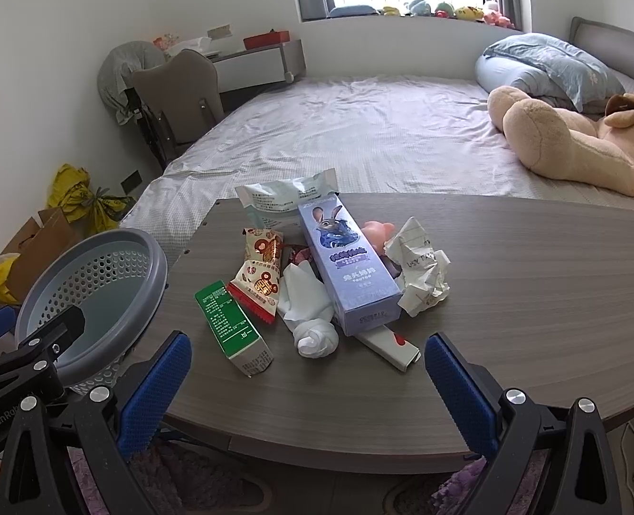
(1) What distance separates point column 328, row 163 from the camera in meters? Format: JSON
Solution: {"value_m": 0.660}
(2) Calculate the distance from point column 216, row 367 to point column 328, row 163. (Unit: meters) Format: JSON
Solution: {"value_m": 0.547}
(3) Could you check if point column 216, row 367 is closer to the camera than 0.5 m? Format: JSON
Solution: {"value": true}
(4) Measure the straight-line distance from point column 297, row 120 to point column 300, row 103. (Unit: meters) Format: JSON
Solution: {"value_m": 0.248}
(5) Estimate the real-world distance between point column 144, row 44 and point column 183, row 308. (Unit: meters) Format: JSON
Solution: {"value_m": 1.648}
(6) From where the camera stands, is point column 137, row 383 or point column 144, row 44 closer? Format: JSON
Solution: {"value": "point column 137, row 383"}
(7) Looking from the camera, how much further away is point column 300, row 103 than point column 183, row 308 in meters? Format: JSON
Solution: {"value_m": 0.822}
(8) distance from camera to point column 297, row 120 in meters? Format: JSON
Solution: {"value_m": 0.927}
